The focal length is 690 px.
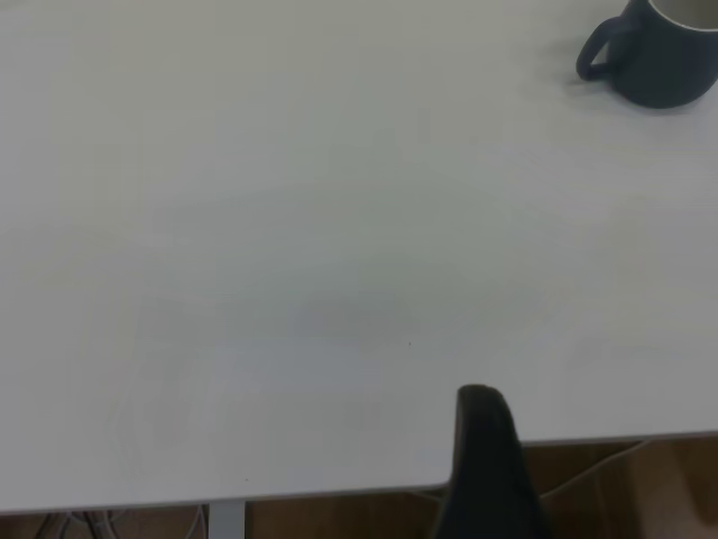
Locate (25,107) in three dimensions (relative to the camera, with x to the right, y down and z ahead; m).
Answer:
(-0.285, -0.142, 0.579)

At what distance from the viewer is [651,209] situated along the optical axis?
538 mm

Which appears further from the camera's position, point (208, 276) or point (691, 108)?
point (691, 108)

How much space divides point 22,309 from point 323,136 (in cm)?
26.3

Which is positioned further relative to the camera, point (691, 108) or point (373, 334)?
point (691, 108)

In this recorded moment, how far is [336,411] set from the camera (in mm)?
471

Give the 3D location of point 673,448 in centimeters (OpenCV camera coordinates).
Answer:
(57.3, 31.9, 129.6)

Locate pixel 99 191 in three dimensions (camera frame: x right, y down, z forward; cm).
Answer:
(-21.0, -6.8, 54.5)

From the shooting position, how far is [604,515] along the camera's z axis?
1.244 m

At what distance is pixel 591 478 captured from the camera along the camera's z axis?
4.166 ft

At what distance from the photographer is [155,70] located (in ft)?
1.955

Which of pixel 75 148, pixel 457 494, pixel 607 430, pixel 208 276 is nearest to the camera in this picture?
pixel 457 494

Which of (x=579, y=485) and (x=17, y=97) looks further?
(x=579, y=485)

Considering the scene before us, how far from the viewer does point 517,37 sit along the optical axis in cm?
61.2

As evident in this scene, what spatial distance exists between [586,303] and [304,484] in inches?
9.37

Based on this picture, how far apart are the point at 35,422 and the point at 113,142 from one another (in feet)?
0.756

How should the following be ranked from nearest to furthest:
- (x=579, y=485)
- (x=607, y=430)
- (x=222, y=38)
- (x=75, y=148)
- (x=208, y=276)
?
(x=607, y=430)
(x=208, y=276)
(x=75, y=148)
(x=222, y=38)
(x=579, y=485)

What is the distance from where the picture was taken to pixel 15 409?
0.472 meters

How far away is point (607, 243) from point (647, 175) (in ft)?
0.239

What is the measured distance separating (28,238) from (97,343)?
0.106 metres

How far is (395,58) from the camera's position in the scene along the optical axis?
0.602m

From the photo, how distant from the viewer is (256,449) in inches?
18.13

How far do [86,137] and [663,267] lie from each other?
0.465 meters
